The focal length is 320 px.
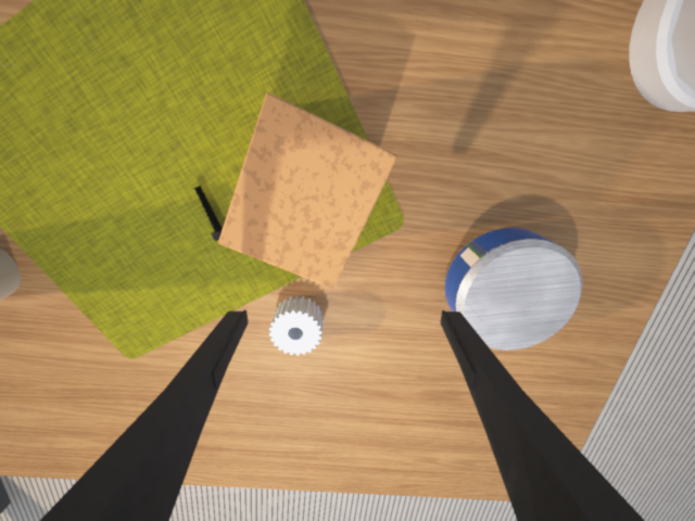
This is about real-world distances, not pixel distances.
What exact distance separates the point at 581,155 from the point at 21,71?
0.353 metres

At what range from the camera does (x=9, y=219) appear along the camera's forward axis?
0.737 ft

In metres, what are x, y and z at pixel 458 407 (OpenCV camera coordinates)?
(0.102, 0.135, 0.297)

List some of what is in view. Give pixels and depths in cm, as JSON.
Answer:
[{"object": "gear", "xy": [301, 318], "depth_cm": 23.3}, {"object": "box", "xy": [304, 192], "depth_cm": 14.7}, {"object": "bolt", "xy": [210, 213], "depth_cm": 21.8}, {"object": "can", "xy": [514, 287], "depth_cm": 21.3}]

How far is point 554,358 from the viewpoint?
0.913 ft

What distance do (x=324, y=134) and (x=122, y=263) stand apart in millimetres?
193

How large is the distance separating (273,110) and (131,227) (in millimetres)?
158

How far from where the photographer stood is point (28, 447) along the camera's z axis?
0.306 metres

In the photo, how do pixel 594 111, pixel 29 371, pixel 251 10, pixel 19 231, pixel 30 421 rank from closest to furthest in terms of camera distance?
pixel 251 10
pixel 594 111
pixel 19 231
pixel 29 371
pixel 30 421

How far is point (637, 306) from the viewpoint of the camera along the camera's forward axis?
26.0 centimetres

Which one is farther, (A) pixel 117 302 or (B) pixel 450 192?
(A) pixel 117 302

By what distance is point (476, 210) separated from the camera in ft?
0.751

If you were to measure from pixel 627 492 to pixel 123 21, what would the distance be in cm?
245.7

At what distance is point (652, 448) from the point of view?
59.32 inches

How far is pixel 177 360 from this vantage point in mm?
272

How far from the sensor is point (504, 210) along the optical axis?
0.752 ft

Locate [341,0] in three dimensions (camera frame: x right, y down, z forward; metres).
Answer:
(-0.003, -0.147, 0.183)

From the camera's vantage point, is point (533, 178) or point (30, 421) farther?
point (30, 421)
